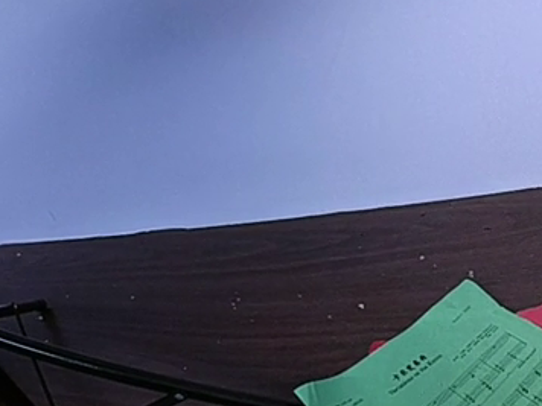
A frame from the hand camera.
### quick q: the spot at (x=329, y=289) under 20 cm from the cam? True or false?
False.

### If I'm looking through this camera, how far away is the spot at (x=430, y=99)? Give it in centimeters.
About 53.5 cm.

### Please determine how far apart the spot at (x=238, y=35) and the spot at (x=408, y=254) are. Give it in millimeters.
About 299 mm.

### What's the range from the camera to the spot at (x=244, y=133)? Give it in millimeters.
About 614 mm.

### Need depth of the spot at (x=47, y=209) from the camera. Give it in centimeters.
About 77.9 cm.

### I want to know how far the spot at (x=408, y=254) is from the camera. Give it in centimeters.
About 53.0 cm.

